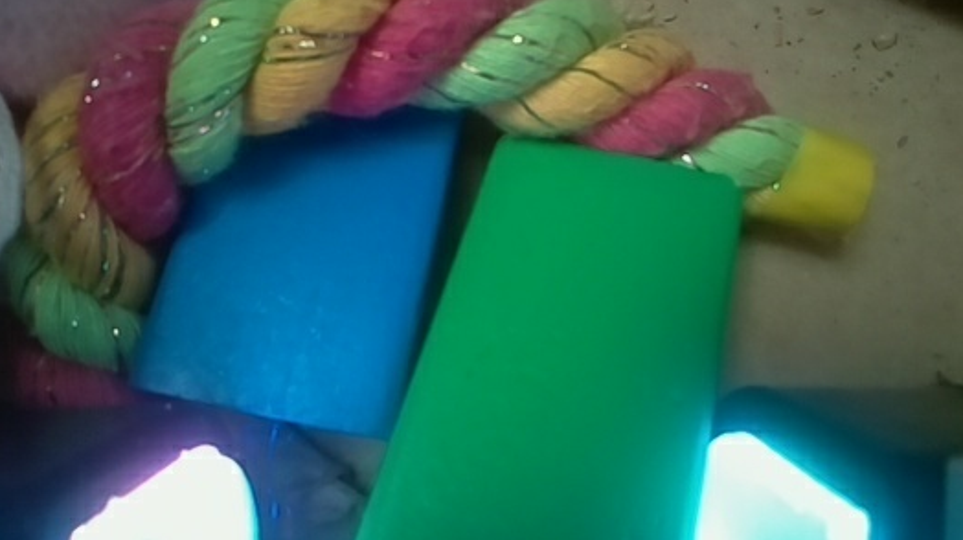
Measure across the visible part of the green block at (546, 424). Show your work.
True size ≈ 3.4 cm
Edge pixels: (406, 397), (703, 456)
Size in the image = sqrt((703 - 406)^2 + (456 - 397)^2) = 303 px
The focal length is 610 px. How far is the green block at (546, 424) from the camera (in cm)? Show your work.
Depth = focal length * true size / size in the image = 610 * 3.4 / 303 = 6.8 cm
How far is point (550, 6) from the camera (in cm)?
7.6
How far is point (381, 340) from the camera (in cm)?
7.3
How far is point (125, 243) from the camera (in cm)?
7.3
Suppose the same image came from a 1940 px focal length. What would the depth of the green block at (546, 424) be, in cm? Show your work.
Depth = focal length * true size / size in the image = 1940 * 3.4 / 303 = 21.8 cm
